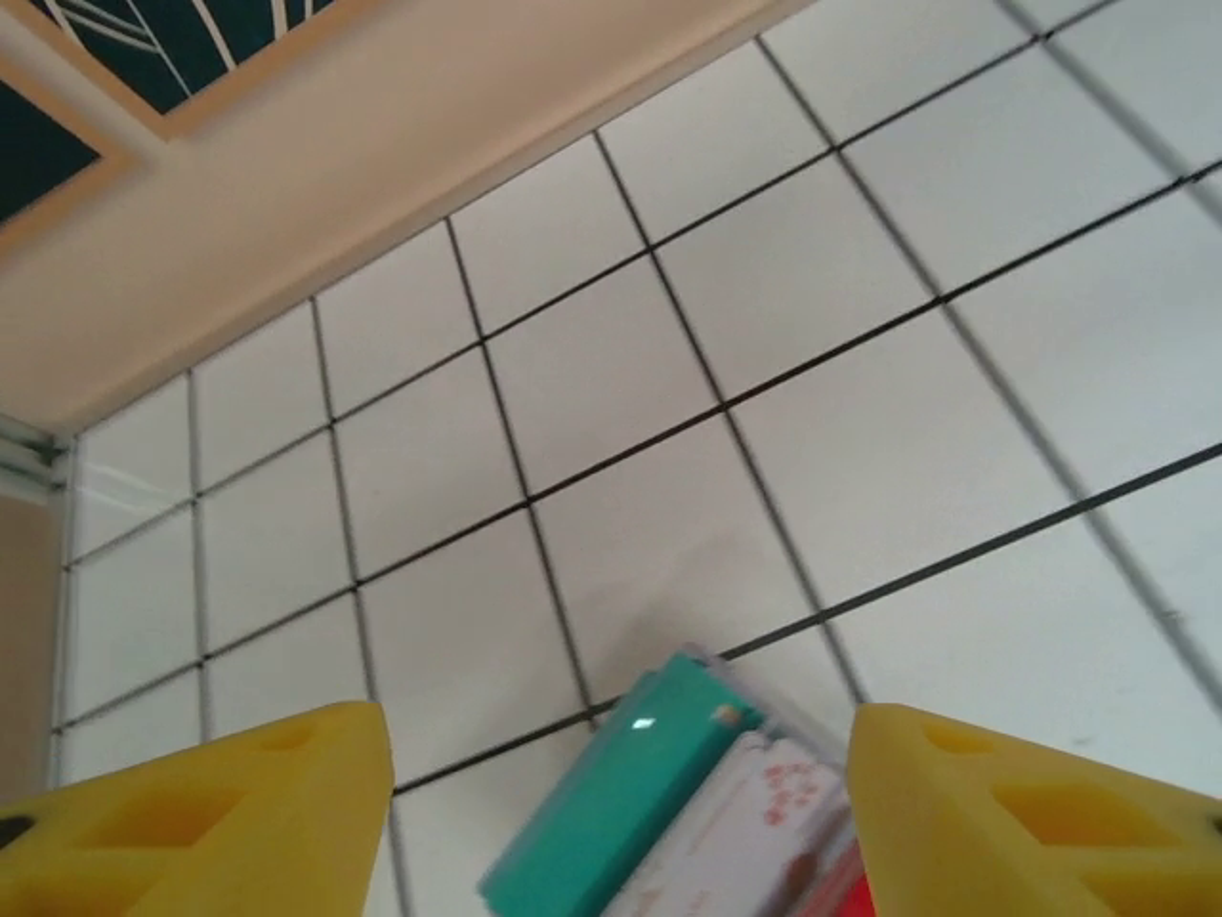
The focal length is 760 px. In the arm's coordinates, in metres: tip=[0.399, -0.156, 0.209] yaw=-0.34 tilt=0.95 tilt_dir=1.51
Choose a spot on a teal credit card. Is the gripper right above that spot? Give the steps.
Teal credit card: at (669, 734)
Spot straight below the gripper: (790, 781)
Offset right in the picture ≈ -0.033 m
Offset up in the picture ≈ 0.013 m
Picture right, in the arm's axes = (cos(yaw), sin(yaw)) = (cos(-0.34), sin(-0.34)) = (0.943, -0.333)
Picture up, in the arm's axes = (-sin(yaw), cos(yaw)) = (0.333, 0.943)
Move = offset right · picture right + offset up · picture up = -0.033 · (0.943, -0.333) + 0.013 · (0.333, 0.943) = (-0.027, 0.023) m
Goal = tip + move = (0.399, -0.156) + (-0.027, 0.023) = (0.372, -0.133) m
Length of the move = √((-0.027)² + 0.023²) = 0.035 m
Lined up (within 0.02 m)? 0.035 ≥ 0.02, so no
